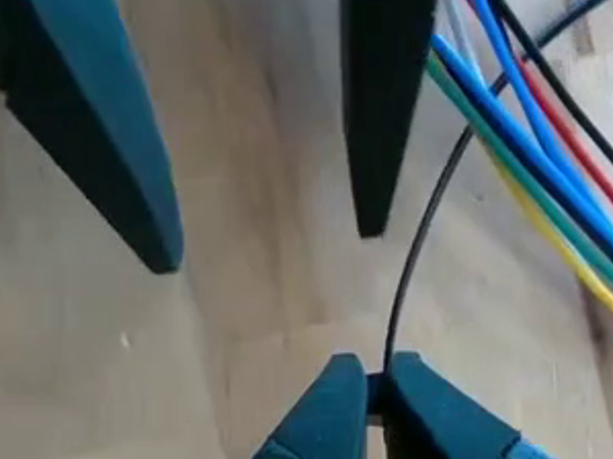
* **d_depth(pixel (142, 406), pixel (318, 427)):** 5 cm
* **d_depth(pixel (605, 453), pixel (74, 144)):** 6 cm
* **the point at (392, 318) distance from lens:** 14 cm
